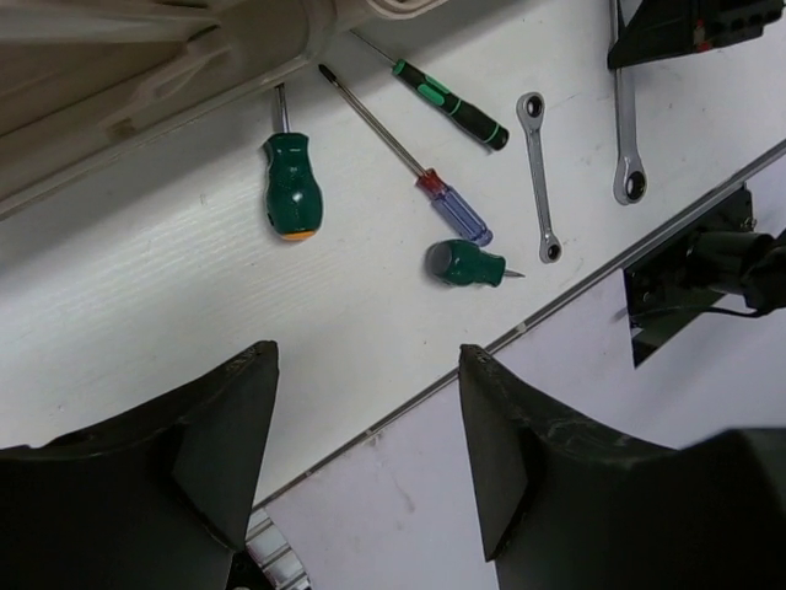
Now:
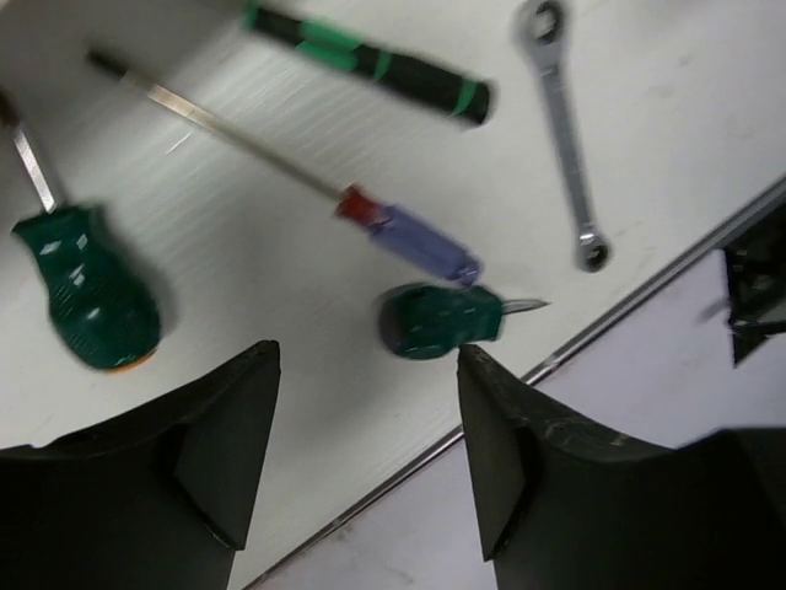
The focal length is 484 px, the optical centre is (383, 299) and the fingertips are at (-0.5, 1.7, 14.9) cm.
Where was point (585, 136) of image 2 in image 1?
[548, 175]
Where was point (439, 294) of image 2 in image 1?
[469, 243]
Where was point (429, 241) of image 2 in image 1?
[464, 212]
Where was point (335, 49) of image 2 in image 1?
[437, 90]
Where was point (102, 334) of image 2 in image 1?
[299, 208]
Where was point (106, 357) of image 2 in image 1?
[295, 223]
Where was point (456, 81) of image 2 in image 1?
[491, 123]
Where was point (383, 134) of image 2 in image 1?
[449, 146]
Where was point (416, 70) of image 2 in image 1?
[472, 113]
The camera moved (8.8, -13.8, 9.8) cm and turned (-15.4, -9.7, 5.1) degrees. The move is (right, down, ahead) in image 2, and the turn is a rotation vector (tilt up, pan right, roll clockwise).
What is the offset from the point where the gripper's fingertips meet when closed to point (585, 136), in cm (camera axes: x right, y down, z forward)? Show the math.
Same point in image 1: (548, 175)
Lens distortion: small
With the camera's turn undone = (548, 175) rotated by (15.4, 9.7, -5.1) degrees = (654, -18)
Disparity in y = -18 - 136 = -154 px
Pixels from centre = -18 - 299 = -317 px
Depth = (focal length * move down - pixels from centre * move ahead) / disparity = (484 * (-13.8) - (-317) * 9.8) / (-154) = (-6679.2 - (-3106.6)) / (-154) = -3572.6 / (-154) = 23.2 cm
Right of the camera = (x - centre x) * depth / focal length = (585 - 383) * 23.2 / 484 = 9.7 cm
Down from the camera = (y - centre y) * depth / focal length = (136 - 299) * 23.2 / 484 = -7.8 cm
Offset = (right, down, depth) - fingertips = (9.7, -7.8, 23.2) - (-0.5, 1.7, 14.9) = (10.2, -9.5, 8.3) cm
Would the fingertips close on that exact spot? no
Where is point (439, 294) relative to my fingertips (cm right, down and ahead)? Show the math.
Same point in image 1: (469, 243)
Lens distortion: small
With the camera's turn undone = (469, 243) rotated by (15.4, 9.7, -5.1) degrees = (555, 84)
Disparity in y = 84 - 294 = -210 px
Pixels from centre = 84 - 299 = -215 px
Depth = (focal length * move down - pixels from centre * move ahead) / disparity = (484 * (-13.8) - (-215) * 9.8) / (-210) = (-6679.2 - (-2107)) / (-210) = -4572.2 / (-210) = 21.8 cm
Right of the camera = (x - centre x) * depth / focal length = (439 - 383) * 21.8 / 484 = 2.5 cm
Down from the camera = (y - centre y) * depth / focal length = (294 - 299) * 21.8 / 484 = -0.2 cm
Offset = (right, down, depth) - fingertips = (2.5, -0.2, 21.8) - (-0.5, 1.7, 14.9) = (3.0, -1.9, 6.9) cm
Would the fingertips close on that exact spot? no
